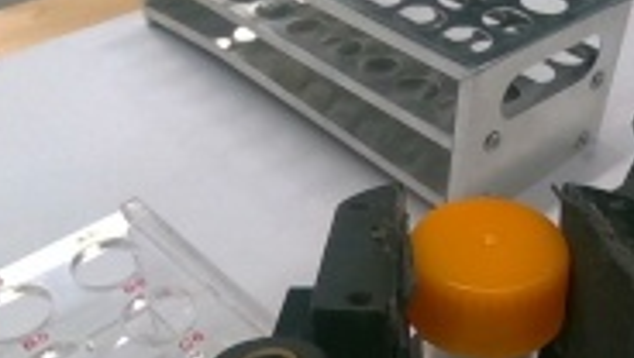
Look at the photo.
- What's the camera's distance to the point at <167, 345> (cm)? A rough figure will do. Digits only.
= 17
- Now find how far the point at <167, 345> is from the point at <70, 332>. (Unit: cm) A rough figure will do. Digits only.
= 2
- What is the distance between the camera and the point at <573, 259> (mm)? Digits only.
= 95
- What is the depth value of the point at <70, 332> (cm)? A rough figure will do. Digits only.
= 17
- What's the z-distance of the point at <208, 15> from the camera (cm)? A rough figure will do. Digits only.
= 39
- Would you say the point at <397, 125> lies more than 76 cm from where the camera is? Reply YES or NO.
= NO
